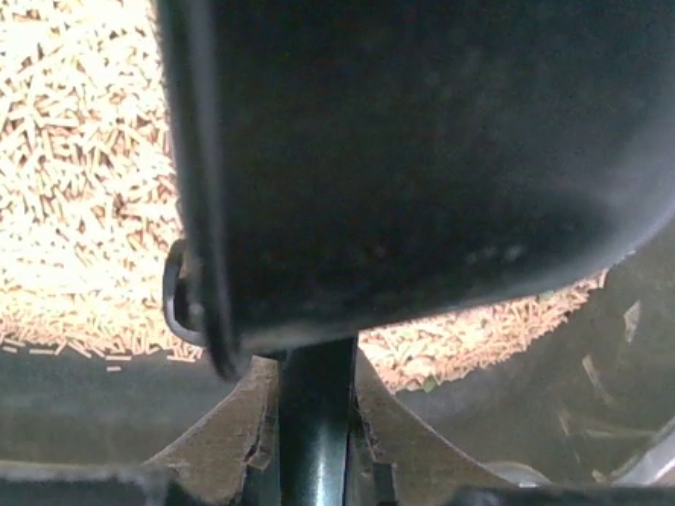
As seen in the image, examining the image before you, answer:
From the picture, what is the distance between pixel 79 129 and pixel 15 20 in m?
0.03

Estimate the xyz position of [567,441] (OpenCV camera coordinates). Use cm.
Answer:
(8.0, 6.6, 20.5)

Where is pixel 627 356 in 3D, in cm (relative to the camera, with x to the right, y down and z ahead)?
(8.8, 3.2, 18.1)

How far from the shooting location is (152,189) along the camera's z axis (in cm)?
15.0

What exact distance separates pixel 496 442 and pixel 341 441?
0.15 meters

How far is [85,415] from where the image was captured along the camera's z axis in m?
0.22

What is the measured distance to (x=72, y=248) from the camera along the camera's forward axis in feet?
0.50

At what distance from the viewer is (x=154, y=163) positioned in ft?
0.48

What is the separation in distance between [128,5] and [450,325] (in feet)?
0.44

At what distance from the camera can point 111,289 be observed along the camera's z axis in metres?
0.16

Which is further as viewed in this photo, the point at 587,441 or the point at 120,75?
the point at 587,441

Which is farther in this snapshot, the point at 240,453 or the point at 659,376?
the point at 659,376

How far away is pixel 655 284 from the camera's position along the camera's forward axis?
17.0cm

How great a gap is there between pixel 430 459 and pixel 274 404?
32 millimetres

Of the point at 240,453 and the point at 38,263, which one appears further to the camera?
the point at 38,263

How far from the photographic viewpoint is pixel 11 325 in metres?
0.19

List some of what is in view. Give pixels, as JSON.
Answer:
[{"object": "black slotted scoop", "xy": [469, 122]}]

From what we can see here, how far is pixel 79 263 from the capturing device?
156 mm
